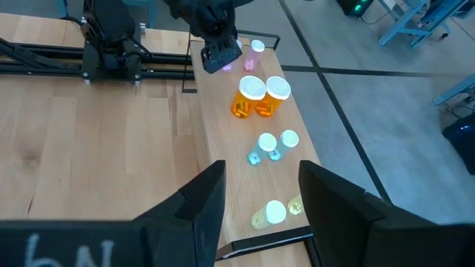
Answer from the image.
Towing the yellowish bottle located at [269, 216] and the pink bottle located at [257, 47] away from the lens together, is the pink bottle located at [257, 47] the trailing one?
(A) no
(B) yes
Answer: (A)
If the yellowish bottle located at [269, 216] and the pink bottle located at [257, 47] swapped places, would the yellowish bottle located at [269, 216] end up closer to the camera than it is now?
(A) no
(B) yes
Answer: (A)
